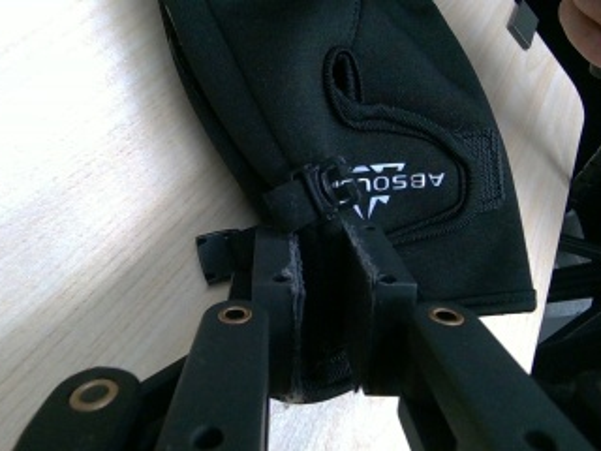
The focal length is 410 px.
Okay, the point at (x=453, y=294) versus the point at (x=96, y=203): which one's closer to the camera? The point at (x=96, y=203)
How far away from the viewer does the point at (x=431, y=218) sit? 4.9 inches
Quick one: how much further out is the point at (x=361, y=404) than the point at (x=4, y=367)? 1.9 inches
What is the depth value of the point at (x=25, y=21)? 4.2 inches
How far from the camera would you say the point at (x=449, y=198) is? 5.1 inches
